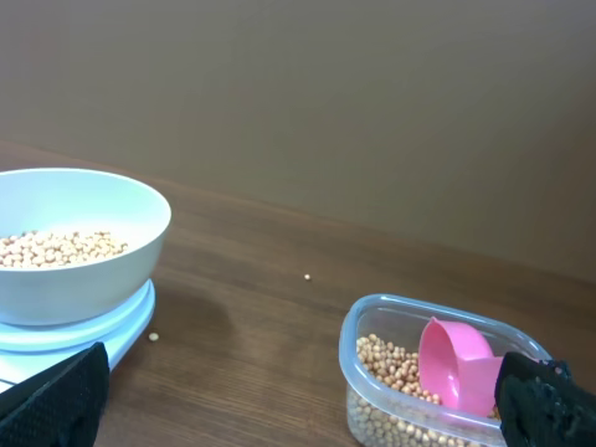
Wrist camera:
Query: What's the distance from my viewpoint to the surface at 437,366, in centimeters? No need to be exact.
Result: The depth is 31 centimeters.
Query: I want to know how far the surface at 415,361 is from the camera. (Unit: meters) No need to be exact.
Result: The surface at 415,361 sits about 0.34 meters away.
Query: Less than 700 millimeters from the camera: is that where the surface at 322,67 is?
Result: Yes.
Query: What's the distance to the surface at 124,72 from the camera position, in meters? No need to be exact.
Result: Roughly 0.60 meters from the viewpoint.
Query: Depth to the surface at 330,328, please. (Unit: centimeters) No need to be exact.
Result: 40 centimeters or so.
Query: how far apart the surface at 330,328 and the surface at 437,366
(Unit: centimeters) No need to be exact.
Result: I'd say 12 centimeters.
